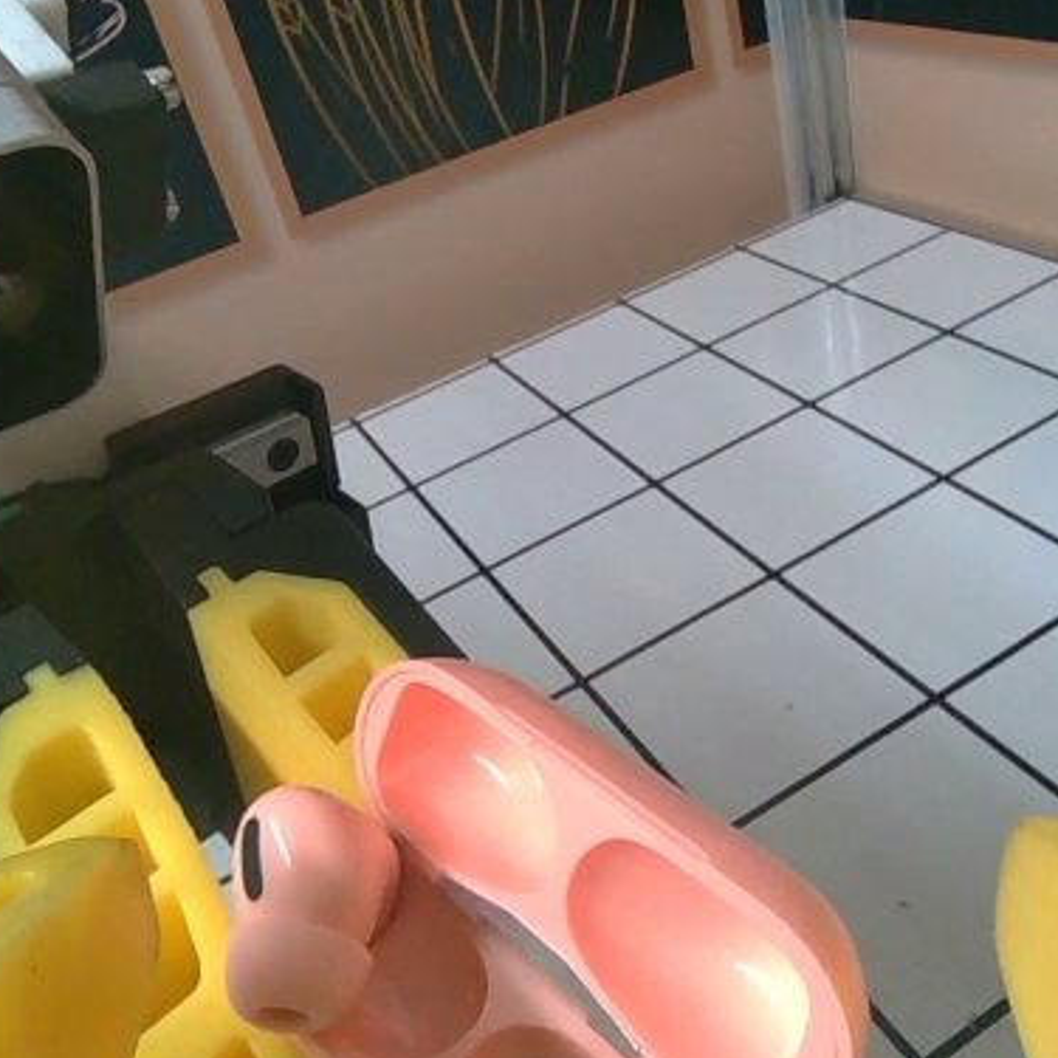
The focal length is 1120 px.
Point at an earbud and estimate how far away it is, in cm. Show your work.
Pixel: (314, 867)
Opposite edges: (304, 1034), (322, 795)
Span in pixels = sqrt((322 - 304)^2 + (1034 - 795)^2) = 240 px
Actual span: about 2.1 cm
Distance = focal length * actual span / span in pixels = 1120 * 2.1 / 240 = 9.8 cm
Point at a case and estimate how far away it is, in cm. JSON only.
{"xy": [605, 966], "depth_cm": 9.7}
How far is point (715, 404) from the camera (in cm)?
62.7
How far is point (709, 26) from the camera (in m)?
0.801
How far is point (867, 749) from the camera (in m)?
0.407
